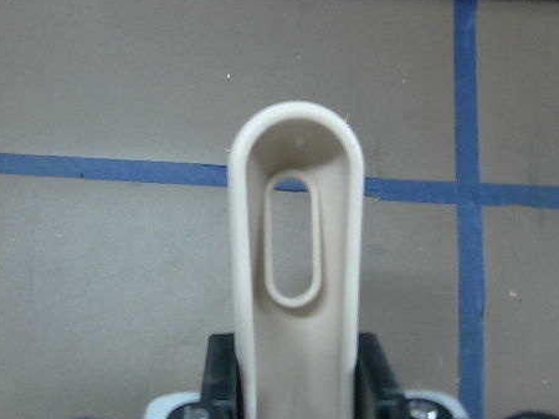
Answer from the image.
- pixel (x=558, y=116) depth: 0.26 meters
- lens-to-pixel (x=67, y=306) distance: 0.24 meters
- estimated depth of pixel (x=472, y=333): 0.24 meters
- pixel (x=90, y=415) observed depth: 0.23 meters
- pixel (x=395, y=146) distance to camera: 0.26 meters
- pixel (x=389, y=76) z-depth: 0.26 meters
